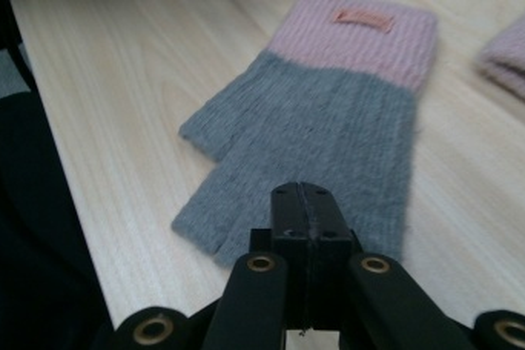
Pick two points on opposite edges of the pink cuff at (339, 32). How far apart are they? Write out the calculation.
Physical span: about 7.9 cm
Edge pixels: (286, 20), (432, 53)
Span in pixels = sqrt((432 - 286)^2 + (53 - 20)^2) = 150 px
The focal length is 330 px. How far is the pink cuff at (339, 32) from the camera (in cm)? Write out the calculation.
Distance = focal length * physical span / span in pixels = 330 * 7.9 / 150 = 17.4 cm
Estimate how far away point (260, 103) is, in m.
0.164
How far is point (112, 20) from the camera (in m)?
0.227
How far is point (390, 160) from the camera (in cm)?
14.0
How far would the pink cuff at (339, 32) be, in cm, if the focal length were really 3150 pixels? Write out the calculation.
Distance = focal length * physical span / span in pixels = 3150 * 7.9 / 150 = 165.9 cm
